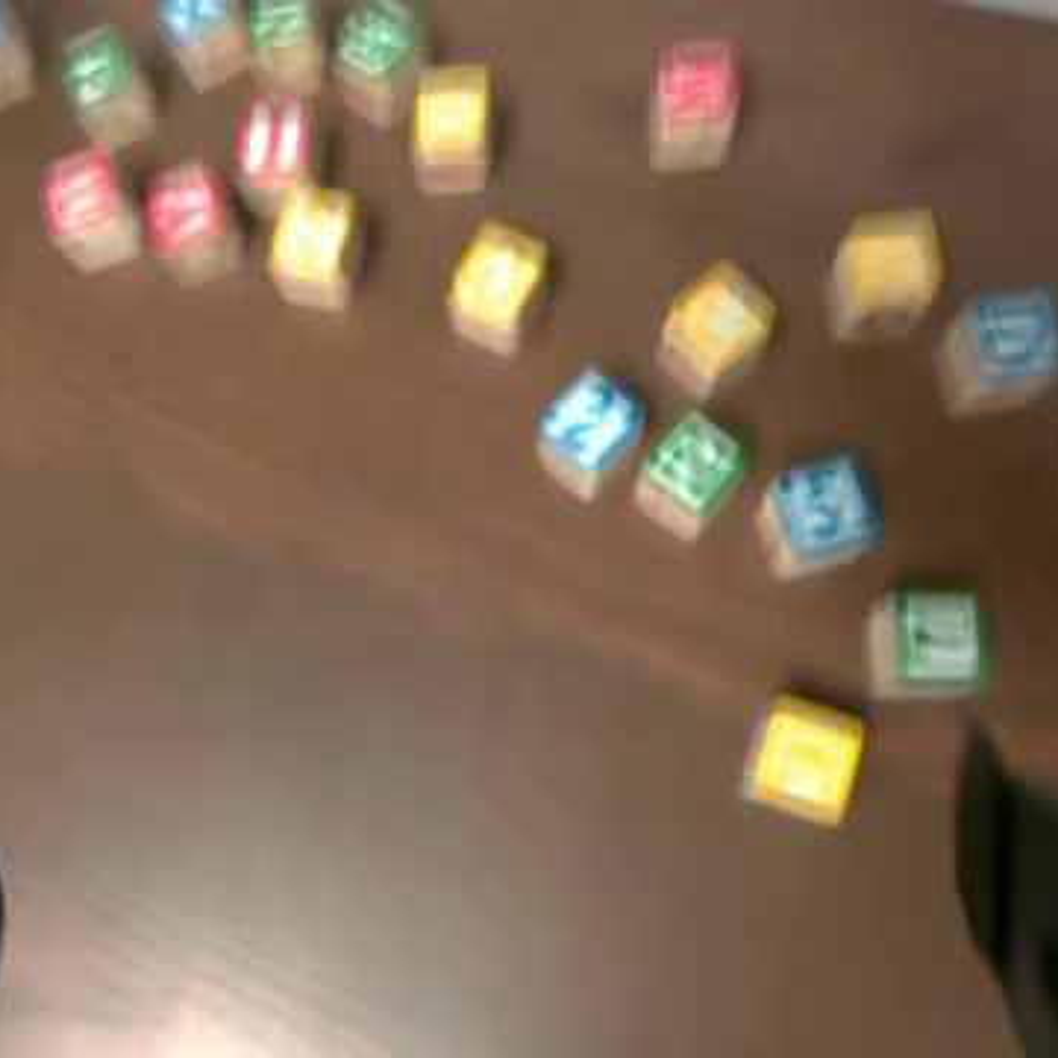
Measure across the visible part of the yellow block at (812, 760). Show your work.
Real size ≈ 3.2 cm
Endpoints: (762, 744), (854, 775)
Apparent size = sqrt((854 - 762)^2 + (775 - 744)^2) = 97 px
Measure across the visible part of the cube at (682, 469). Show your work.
Real size ≈ 3.2 cm
Endpoints: (657, 450), (725, 502)
Apparent size = sqrt((725 - 657)^2 + (502 - 450)^2) = 86 px
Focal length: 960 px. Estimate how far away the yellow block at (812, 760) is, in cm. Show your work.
Distance from the camera = focal length * real size / apparent size = 960 * 3.2 / 97 = 31.7 cm
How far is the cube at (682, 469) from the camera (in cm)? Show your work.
Distance from the camera = focal length * real size / apparent size = 960 * 3.2 / 86 = 35.7 cm
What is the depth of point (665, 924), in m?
0.349
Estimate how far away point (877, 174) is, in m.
0.417
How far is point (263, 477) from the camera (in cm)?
41.4
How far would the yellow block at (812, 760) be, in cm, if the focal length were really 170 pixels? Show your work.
Distance from the camera = focal length * real size / apparent size = 170 * 3.2 / 97 = 5.6 cm
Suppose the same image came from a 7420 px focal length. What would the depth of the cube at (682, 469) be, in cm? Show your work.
Distance from the camera = focal length * real size / apparent size = 7420 * 3.2 / 86 = 276.1 cm
